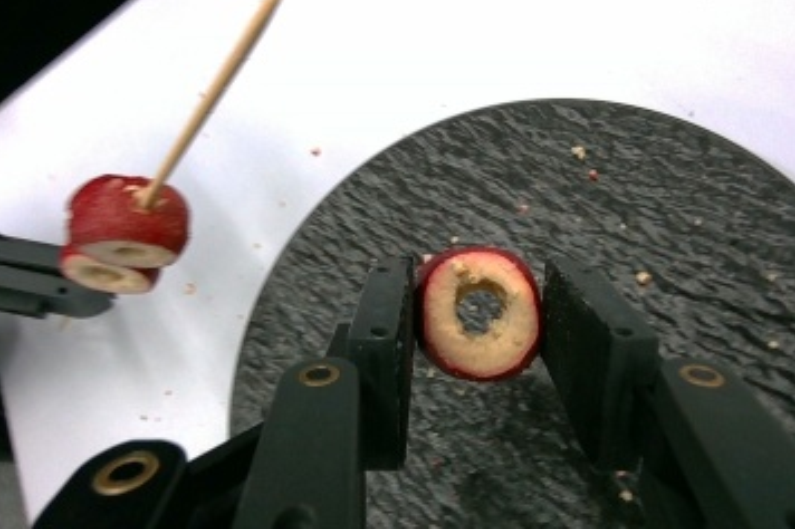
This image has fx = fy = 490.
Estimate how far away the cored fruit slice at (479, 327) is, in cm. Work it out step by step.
Real size: about 2.4 cm
Endpoints: (473, 246), (483, 380)
Size in the image = sqrt((483 - 473)^2 + (380 - 246)^2) = 134 px
Depth = focal length * real size / size in the image = 490 * 2.4 / 134 = 8.8 cm
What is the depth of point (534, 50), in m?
0.23
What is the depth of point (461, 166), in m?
0.20
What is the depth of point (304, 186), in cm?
24.2
